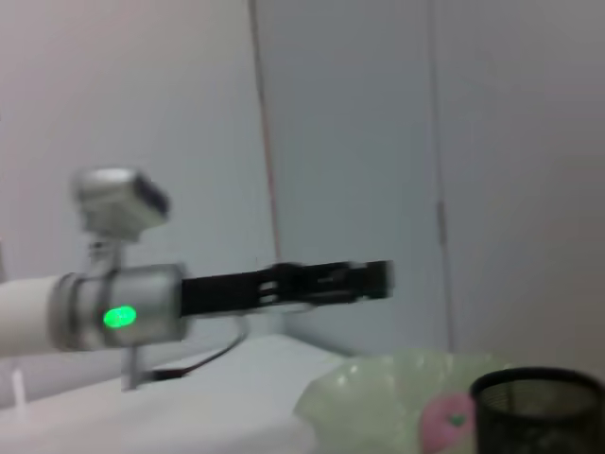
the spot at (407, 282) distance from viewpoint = 0.673 m
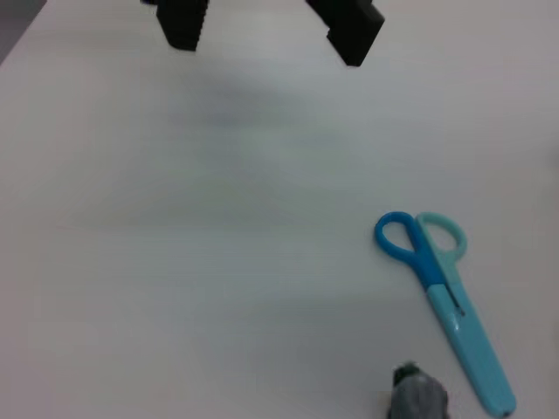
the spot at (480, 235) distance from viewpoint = 0.316 m
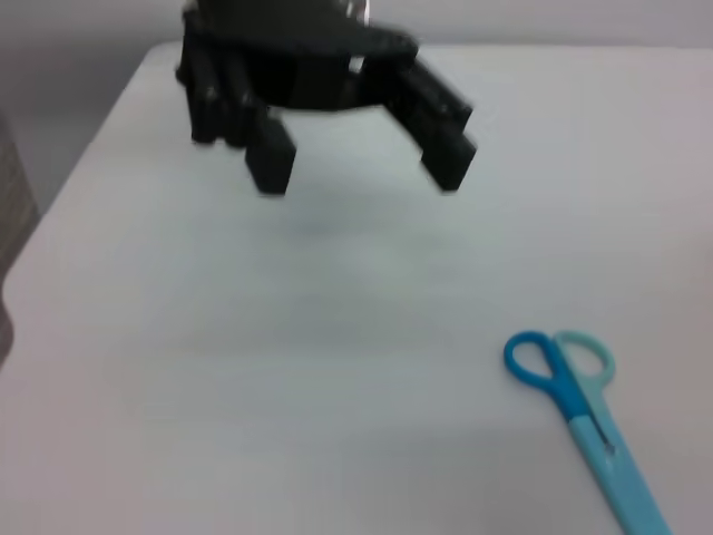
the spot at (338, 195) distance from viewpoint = 0.454 m
